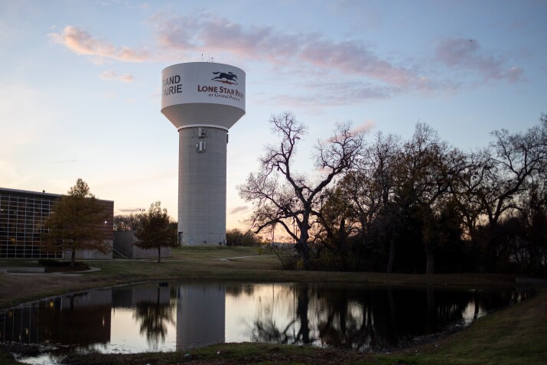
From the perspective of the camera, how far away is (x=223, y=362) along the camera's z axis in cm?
1360

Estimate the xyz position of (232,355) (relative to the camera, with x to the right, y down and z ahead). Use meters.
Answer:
(-1.11, 4.74, 14.25)

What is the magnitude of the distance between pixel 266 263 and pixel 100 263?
18461mm

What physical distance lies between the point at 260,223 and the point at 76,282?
19.1 m

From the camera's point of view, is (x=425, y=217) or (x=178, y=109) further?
(x=178, y=109)

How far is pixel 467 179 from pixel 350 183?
390 inches

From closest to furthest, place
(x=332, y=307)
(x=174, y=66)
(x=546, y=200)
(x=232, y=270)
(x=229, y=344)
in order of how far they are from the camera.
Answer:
(x=229, y=344) → (x=332, y=307) → (x=546, y=200) → (x=232, y=270) → (x=174, y=66)

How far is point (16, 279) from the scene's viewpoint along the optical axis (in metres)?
29.9

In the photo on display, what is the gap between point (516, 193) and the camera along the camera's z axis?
1678 inches

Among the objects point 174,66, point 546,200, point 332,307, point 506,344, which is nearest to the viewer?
point 506,344

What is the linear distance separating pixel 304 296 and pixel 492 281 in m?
15.9

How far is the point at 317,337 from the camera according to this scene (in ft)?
61.5

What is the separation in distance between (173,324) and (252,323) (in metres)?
3.29

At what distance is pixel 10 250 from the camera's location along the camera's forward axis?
161 feet

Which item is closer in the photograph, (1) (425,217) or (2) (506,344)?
(2) (506,344)

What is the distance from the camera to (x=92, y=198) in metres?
44.1

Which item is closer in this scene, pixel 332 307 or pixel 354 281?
pixel 332 307

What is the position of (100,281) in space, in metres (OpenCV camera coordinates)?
(-12.34, 7.10, 36.78)

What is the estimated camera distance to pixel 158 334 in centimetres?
1889

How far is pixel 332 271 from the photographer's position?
47.7 metres

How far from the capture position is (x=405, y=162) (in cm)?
4459

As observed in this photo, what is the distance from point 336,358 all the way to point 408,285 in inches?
1083

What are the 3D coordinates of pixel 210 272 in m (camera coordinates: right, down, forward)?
(-5.71, 8.10, 46.65)
